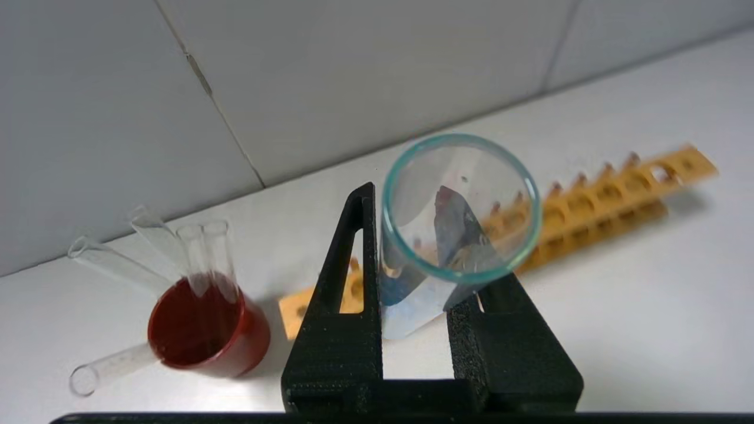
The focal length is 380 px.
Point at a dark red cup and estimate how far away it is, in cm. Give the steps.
Position in the image: (208, 331)
Edges: (150, 315), (269, 339)
Apparent size = √((269 − 150)² + (339 − 315)²) = 121 px
Real size ≈ 10.9 cm
Distance = focal length × real size / apparent size = 380 × 10.9 / 121 = 34.2 cm
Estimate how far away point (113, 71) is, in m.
0.32
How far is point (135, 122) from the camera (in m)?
0.36
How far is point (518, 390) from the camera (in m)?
0.07
